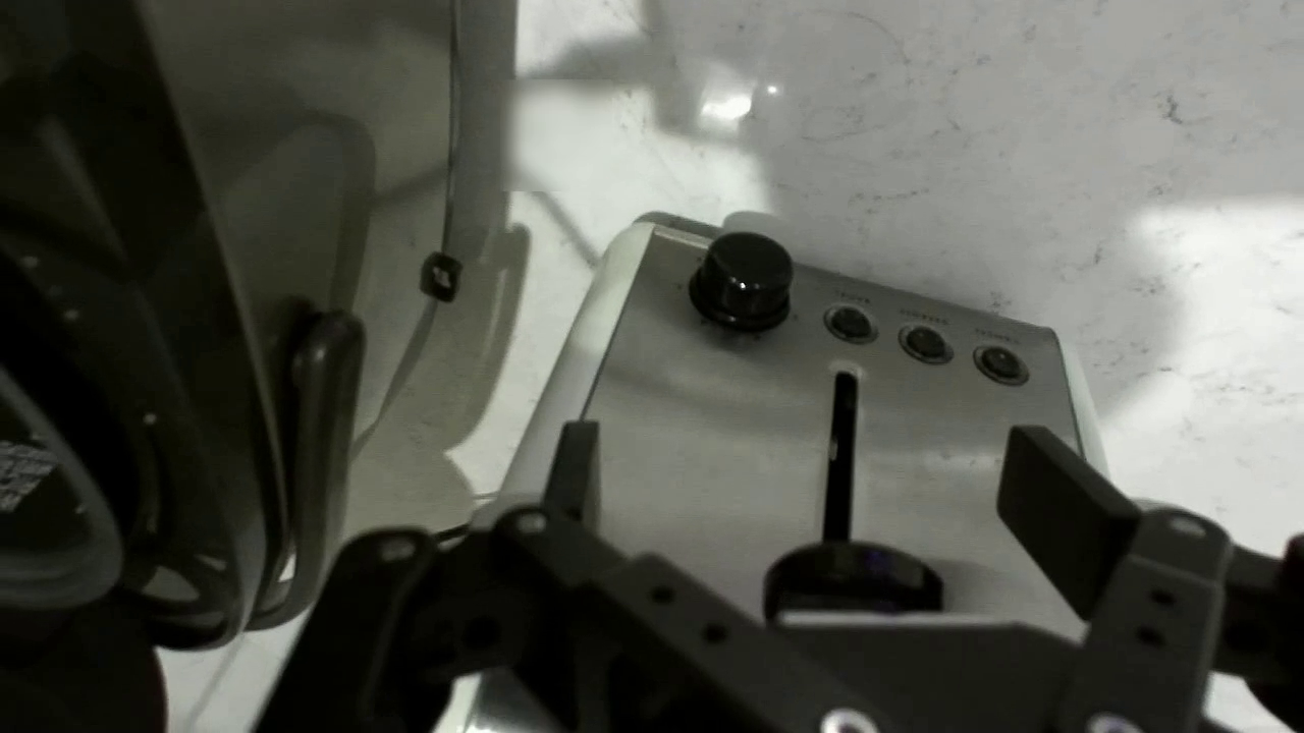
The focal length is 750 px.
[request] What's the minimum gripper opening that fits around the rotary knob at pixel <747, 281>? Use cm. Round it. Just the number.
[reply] 3
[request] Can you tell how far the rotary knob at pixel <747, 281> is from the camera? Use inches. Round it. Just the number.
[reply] 8
